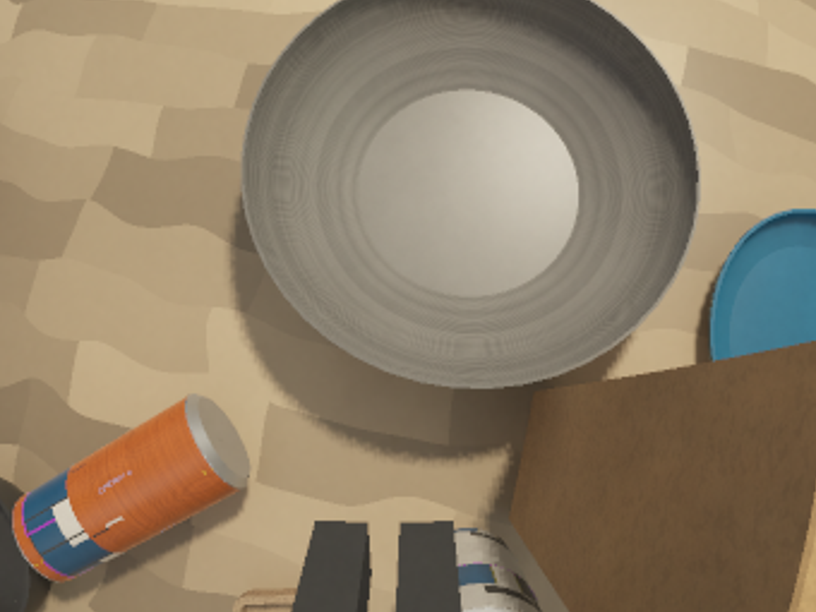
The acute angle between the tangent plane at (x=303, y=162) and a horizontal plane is 41°.
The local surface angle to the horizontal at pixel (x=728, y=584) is 90°.
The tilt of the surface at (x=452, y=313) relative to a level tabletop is 32°.
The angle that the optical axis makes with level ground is 80°.
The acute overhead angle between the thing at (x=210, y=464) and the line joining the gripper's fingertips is 30°.
